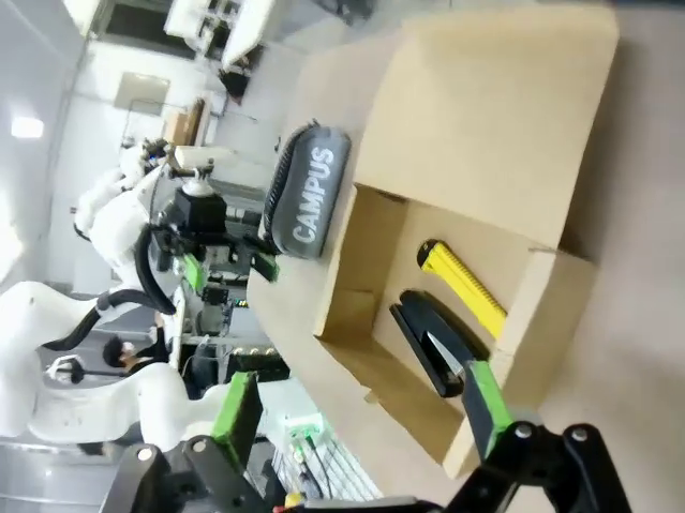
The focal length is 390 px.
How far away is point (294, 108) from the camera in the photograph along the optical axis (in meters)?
0.801

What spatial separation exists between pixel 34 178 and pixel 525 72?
5.147 metres

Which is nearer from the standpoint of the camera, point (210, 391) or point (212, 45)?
point (210, 391)

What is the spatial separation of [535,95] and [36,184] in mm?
5253

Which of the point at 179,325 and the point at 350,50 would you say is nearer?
the point at 350,50

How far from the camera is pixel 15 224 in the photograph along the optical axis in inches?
122.04

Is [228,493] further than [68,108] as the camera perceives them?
No

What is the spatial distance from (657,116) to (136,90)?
5694 millimetres

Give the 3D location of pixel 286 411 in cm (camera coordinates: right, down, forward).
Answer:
(-11.8, 32.8, 76.8)

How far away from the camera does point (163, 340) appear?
266.3 centimetres

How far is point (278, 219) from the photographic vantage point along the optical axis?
0.587m

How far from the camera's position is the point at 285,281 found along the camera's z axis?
728 mm

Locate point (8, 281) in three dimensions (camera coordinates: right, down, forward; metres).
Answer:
(-3.547, 0.236, 3.006)

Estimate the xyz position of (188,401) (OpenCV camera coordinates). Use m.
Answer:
(-0.297, 0.276, 0.668)

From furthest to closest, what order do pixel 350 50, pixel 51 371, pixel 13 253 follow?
pixel 13 253 > pixel 51 371 > pixel 350 50

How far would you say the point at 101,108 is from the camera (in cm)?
433.7

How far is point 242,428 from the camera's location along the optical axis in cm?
11.4

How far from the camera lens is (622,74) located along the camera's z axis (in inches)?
9.33

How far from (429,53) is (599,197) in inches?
8.18

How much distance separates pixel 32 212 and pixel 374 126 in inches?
200.42

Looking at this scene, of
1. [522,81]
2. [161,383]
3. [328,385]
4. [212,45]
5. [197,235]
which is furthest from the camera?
[212,45]

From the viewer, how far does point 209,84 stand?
4.860 metres

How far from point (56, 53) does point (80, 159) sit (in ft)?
5.461
